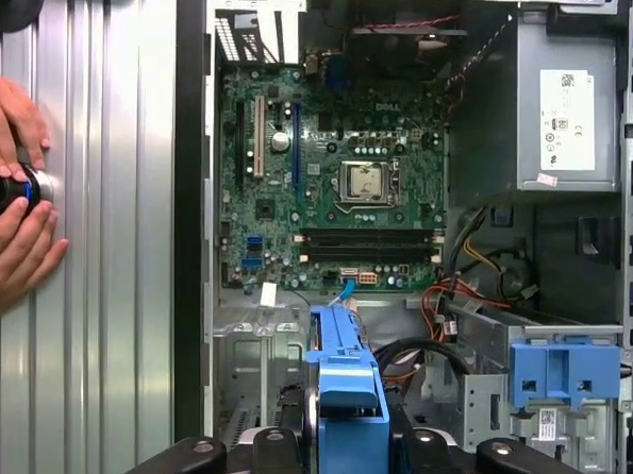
Q: between the grey power supply box seen at column 550, row 103 and the green motherboard seen at column 344, row 189 which is further from camera
A: green motherboard
Q: The surface at column 333, row 451 vs the surface at column 114, row 349: is the first one nearer the camera? Return a boolean.
A: True
Q: Relative to the camera, is the surface at column 469, row 318 nearer than the surface at column 197, row 105? Return a boolean.
A: False
Q: What distance separates the surface at column 6, row 91 from the grey power supply box seen at column 550, row 103 in millimetres?
A: 518
